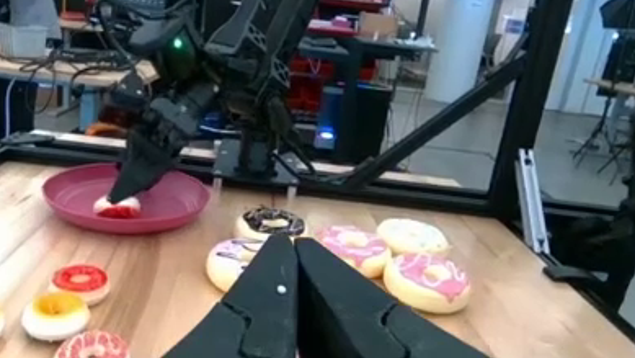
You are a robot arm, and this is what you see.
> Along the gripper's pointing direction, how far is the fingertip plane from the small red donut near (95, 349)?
8.0in forward.
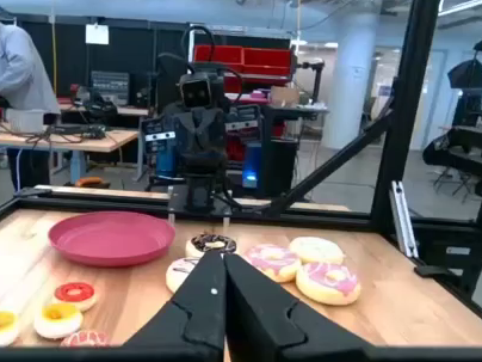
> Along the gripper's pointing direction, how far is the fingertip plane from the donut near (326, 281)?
13.2in forward.
